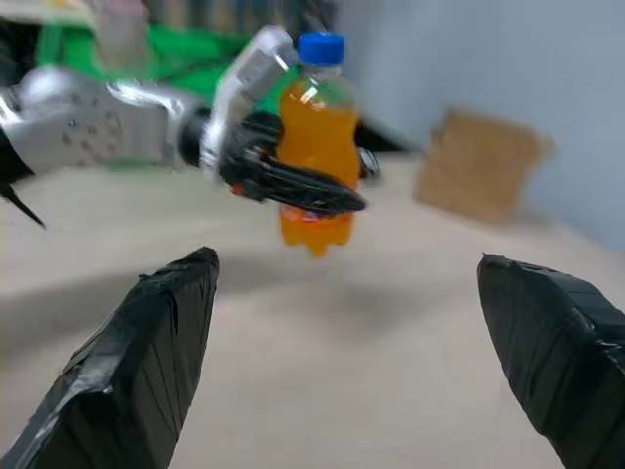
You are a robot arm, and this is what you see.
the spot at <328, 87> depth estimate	255 mm
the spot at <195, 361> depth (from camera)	87 mm
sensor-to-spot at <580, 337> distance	62 mm
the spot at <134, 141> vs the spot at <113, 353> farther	the spot at <134, 141>
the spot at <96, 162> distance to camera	279 mm
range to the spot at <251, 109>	279 mm
